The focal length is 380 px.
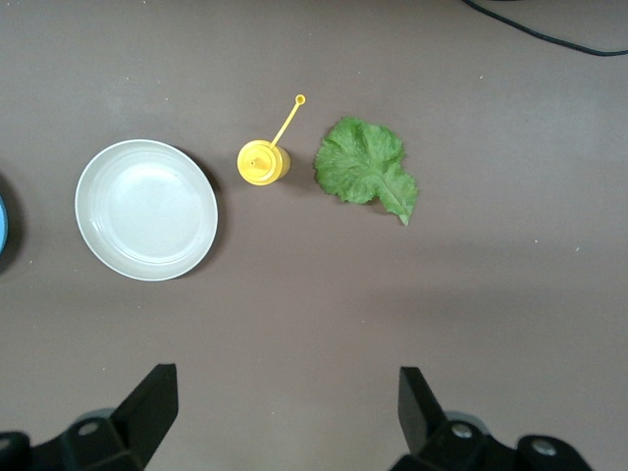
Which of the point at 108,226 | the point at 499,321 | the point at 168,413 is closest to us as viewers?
the point at 168,413

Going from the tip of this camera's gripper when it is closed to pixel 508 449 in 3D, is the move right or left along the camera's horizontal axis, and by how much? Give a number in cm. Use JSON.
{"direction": "right", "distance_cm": 6.4}

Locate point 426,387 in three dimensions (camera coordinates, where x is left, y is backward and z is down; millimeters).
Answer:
(-38, -131, 52)

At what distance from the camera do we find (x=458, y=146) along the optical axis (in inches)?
21.00

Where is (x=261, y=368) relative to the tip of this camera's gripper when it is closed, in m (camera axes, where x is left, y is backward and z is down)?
(0.076, -0.435, 0.148)

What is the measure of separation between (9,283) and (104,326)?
0.154 meters

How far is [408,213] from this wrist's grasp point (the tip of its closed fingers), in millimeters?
414

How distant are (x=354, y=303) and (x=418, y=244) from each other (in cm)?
13.0

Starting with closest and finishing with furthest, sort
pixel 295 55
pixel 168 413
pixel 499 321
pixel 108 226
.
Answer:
pixel 168 413
pixel 295 55
pixel 108 226
pixel 499 321

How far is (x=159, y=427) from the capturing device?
13.4 cm

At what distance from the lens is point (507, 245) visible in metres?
0.560

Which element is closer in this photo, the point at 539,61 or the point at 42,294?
the point at 539,61

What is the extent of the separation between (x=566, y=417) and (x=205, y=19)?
0.816 meters

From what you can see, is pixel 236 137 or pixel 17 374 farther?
pixel 17 374

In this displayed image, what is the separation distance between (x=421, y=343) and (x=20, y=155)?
652 mm

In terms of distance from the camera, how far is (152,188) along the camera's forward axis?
537 mm

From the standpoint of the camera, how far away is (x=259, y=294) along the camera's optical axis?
57.5 cm

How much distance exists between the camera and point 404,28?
504 mm

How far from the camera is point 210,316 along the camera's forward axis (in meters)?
0.581

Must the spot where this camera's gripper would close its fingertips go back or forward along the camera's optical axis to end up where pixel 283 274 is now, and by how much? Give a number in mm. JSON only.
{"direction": "forward", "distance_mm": 405}

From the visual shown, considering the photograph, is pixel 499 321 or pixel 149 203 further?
pixel 499 321

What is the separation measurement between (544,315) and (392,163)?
337mm

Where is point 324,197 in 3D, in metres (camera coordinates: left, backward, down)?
(-0.011, -0.547, -0.056)

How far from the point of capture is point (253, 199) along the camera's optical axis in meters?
0.547

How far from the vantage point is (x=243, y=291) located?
0.574 m

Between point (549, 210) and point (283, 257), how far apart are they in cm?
39.7

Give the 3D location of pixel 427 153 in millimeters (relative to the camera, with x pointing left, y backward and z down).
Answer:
(-157, -535, -118)
